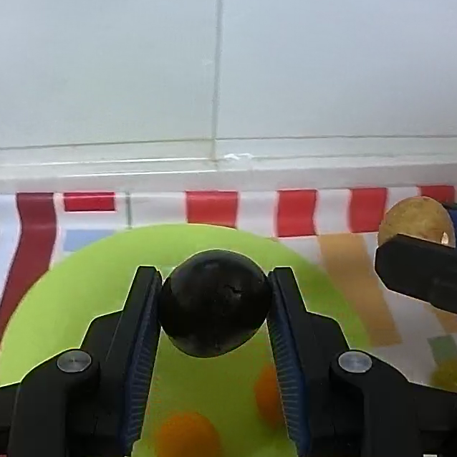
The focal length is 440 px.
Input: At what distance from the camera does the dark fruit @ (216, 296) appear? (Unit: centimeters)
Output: About 10.5 centimeters.
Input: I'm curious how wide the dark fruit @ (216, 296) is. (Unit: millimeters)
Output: About 30 millimeters.
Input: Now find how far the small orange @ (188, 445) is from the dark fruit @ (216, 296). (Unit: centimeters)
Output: About 12.1 centimeters.
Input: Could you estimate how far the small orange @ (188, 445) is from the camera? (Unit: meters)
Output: About 0.175 meters.
